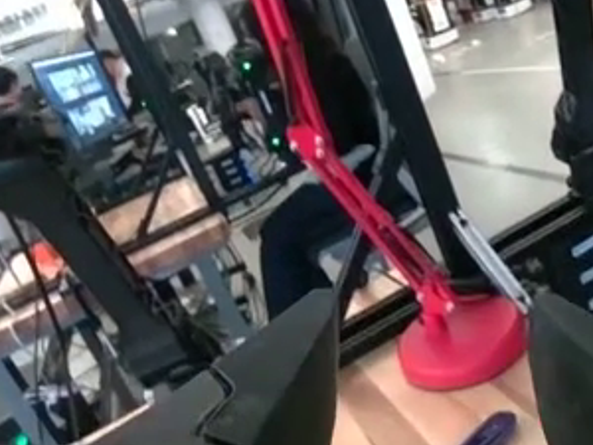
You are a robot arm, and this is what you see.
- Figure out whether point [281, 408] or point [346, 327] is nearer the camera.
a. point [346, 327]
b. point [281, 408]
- b
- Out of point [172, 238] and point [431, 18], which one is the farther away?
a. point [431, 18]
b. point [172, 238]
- a
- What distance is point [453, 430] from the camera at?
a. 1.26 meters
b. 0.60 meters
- b
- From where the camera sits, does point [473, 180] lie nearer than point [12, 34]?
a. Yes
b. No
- a
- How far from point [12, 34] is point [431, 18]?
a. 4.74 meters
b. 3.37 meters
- b
